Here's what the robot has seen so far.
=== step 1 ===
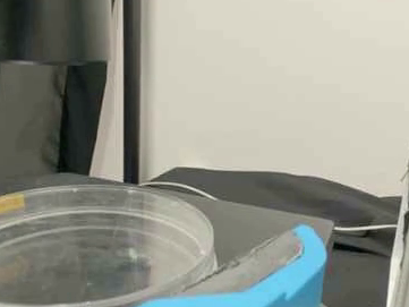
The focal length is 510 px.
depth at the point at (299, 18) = 34 inches
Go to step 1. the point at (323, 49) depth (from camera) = 34 inches
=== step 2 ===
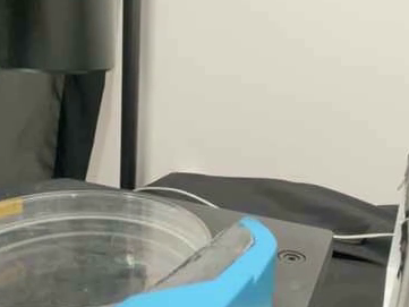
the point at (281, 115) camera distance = 36 inches
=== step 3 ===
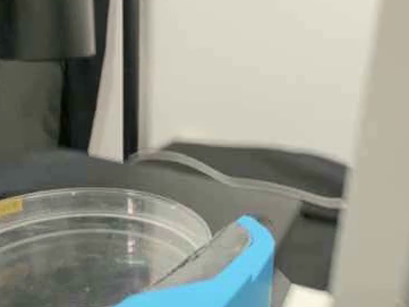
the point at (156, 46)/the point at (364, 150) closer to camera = the point at (364, 150)
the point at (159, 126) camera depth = 41 inches
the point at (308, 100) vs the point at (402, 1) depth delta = 31 inches
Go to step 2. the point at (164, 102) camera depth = 40 inches
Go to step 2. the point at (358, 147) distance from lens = 35 inches
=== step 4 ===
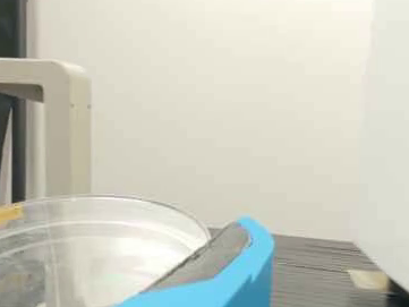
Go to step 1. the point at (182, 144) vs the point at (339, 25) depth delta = 7 inches
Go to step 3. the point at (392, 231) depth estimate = 6 inches
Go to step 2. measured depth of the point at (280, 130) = 37 inches
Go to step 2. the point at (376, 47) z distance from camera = 33 inches
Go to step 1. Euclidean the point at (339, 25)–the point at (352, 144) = 8 inches
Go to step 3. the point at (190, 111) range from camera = 40 inches
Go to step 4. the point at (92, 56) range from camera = 48 inches
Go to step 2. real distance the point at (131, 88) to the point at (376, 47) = 18 inches
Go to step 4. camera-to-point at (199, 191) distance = 46 inches
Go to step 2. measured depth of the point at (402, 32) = 32 inches
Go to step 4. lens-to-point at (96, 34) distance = 48 inches
